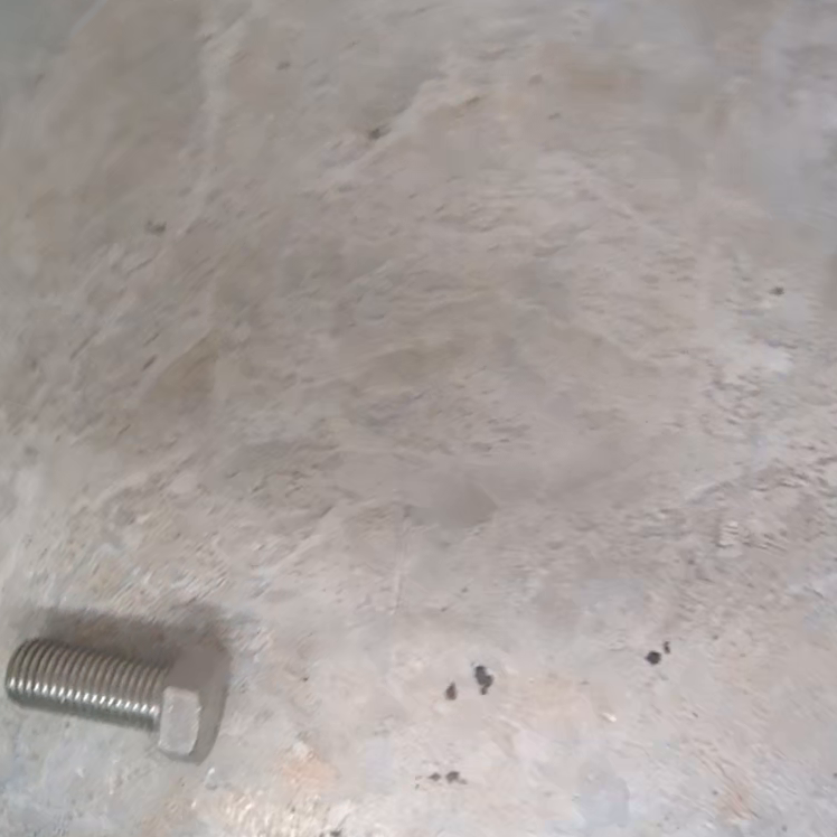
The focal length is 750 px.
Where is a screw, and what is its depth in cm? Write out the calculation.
Position in the image: (104, 688)
Opposite edges: (10, 695), (223, 703)
Apparent size = √((223 - 10)² + (703 - 695)²) = 213 px
Actual size ≈ 5.1 cm
Distance = focal length × actual size / apparent size = 750 × 5.1 / 213 = 18.0 cm
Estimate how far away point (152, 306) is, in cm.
18.9
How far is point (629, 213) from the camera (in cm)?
19.3
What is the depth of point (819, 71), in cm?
19.4
